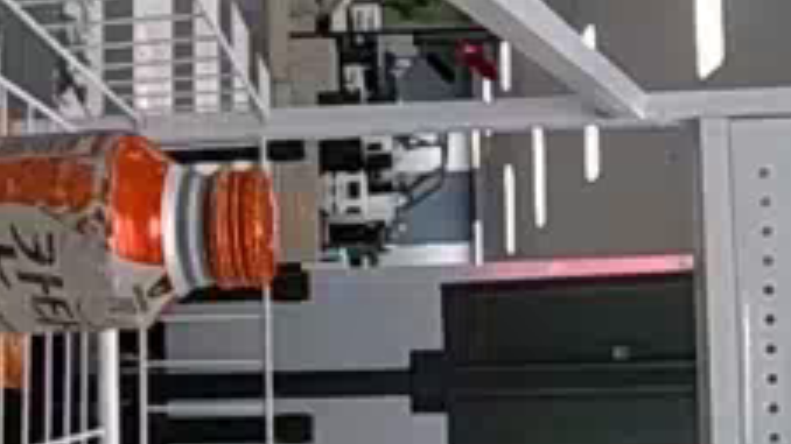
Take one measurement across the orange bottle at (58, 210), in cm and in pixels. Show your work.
True size ≈ 5.7 cm
Edges: (56, 138), (63, 327)
Apparent size = sqrt((63 - 56)^2 + (327 - 138)^2) = 189 px
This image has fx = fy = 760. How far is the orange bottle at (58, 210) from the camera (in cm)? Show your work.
Depth = focal length * true size / apparent size = 760 * 5.7 / 189 = 22.9 cm
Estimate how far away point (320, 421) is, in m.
2.087
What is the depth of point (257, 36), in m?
5.884
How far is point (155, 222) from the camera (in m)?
0.227
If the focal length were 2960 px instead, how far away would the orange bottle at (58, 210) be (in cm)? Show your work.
Depth = focal length * true size / apparent size = 2960 * 5.7 / 189 = 89.3 cm
